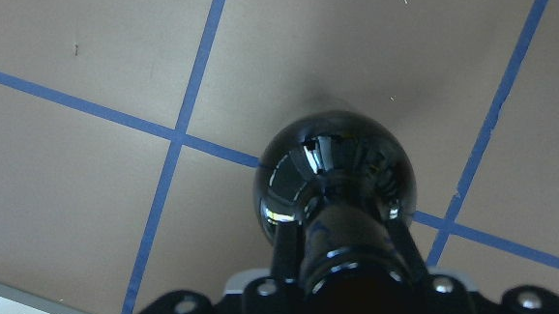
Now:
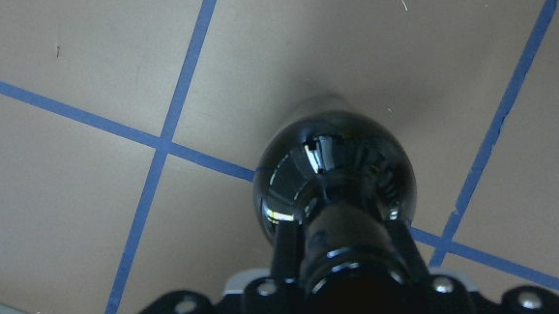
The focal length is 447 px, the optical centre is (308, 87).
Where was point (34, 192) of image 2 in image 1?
[56, 185]
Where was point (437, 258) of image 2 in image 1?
[440, 240]
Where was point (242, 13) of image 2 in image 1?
[250, 9]
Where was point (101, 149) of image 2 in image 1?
[118, 142]
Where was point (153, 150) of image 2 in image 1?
[168, 142]
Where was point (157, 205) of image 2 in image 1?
[172, 194]
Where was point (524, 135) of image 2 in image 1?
[521, 120]
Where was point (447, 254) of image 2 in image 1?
[450, 236]
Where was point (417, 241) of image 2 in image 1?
[420, 225]
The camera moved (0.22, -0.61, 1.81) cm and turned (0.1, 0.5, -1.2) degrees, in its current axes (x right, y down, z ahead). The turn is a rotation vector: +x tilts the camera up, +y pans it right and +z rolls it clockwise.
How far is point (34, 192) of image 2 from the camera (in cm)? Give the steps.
Same point in image 1: (56, 185)
Lens distortion: small
With the camera's turn undone = (56, 185) rotated by (-0.1, -0.5, 1.2) degrees = (49, 181)
Disparity in x = 49 - 34 = 15 px
Pixels from centre = 49 - 308 = -259 px
Depth = (focal length × move right - pixels from centre × move ahead) / disparity = (447 × 0.22 - (-259) × 1.81) / 15 = (98.34 - (-468.79)) / 15 = 567.13 / 15 = 37.8 cm
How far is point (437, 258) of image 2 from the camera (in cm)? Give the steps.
Same point in image 1: (440, 240)
Lens distortion: small
With the camera's turn undone = (440, 240) rotated by (-0.1, -0.5, 1.2) degrees = (433, 243)
Disparity in y = 243 - 258 = -15 px
Pixels from centre = 243 - 87 = 156 px
Depth = (focal length × move down - pixels from centre × move ahead) / disparity = (447 × (-0.61) - 156 × 1.81) / (-15) = (-272.67 - 282.36) / (-15) = -555.03 / (-15) = 37.0 cm
